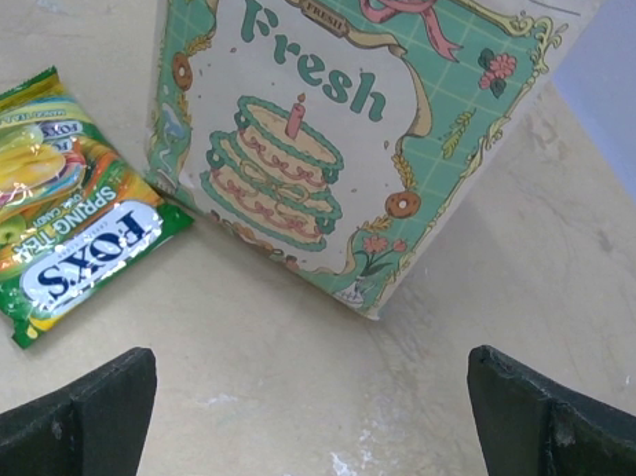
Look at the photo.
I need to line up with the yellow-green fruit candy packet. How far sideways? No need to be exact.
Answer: 7 in to the left
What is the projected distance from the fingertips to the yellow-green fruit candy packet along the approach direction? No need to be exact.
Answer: 8 in
